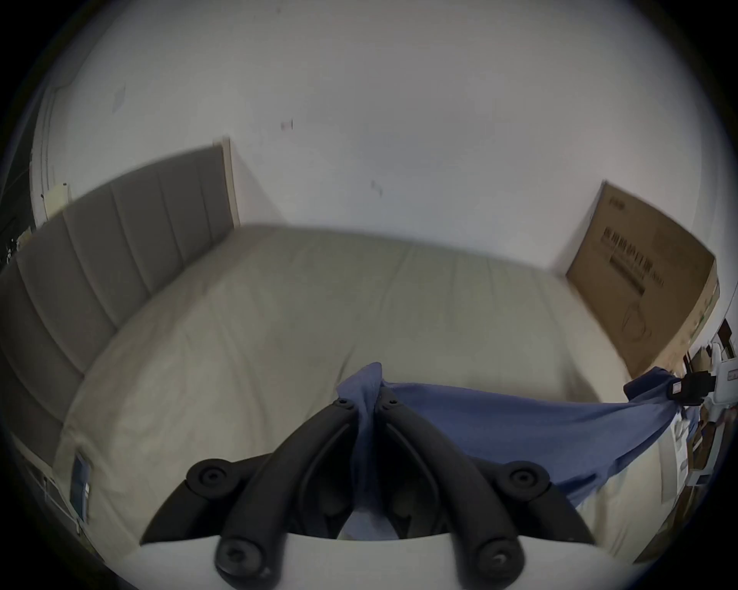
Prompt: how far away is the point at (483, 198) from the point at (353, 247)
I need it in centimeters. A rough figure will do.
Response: About 48cm.

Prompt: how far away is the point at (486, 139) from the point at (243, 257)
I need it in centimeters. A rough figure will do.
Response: About 85cm.

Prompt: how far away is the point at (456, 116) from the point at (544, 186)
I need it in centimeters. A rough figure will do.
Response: About 41cm.

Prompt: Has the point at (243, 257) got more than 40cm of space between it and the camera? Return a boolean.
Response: True

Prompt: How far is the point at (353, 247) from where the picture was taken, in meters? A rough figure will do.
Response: The camera is 0.66m from the point at (353, 247).

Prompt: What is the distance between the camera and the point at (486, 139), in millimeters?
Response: Around 516mm.

